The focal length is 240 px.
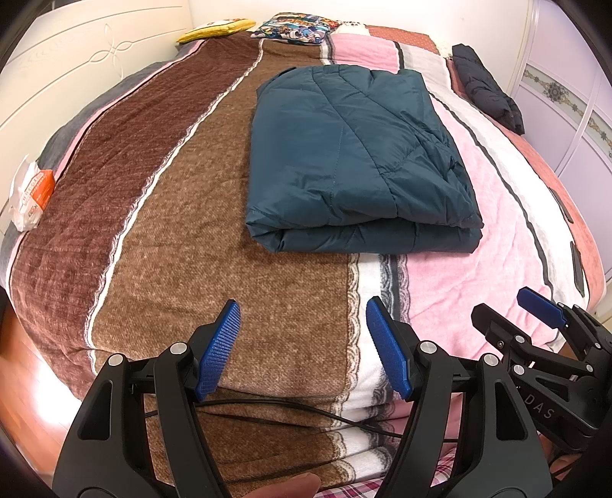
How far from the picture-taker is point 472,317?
0.126m

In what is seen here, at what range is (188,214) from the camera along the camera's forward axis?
0.263m

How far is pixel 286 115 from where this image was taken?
21.8 cm

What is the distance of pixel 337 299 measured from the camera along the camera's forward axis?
0.230 meters

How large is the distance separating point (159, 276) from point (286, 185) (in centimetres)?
16.6

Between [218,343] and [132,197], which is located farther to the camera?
[132,197]

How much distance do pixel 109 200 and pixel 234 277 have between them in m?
0.255

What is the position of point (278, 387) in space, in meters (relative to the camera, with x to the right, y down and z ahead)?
(-0.022, 0.132, 0.189)

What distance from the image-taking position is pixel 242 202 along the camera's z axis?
0.908 ft

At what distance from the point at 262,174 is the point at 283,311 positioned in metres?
0.130

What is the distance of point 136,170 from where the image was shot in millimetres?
305

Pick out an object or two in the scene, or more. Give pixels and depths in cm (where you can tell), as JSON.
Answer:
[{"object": "dark teal quilted jacket", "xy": [355, 161], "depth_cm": 18.7}, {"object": "white-orange packet", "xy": [30, 195]}, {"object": "black garment", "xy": [486, 91]}, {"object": "black cable", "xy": [285, 403]}, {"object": "yellow cushion", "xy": [214, 28]}]

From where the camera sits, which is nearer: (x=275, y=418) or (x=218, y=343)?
(x=218, y=343)

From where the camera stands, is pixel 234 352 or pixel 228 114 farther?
pixel 228 114

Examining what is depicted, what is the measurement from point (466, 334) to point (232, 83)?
776mm

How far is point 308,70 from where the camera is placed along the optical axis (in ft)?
0.876

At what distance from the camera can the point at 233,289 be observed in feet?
0.730

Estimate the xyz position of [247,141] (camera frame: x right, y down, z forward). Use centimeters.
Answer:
(-9.0, -17.2, 35.2)
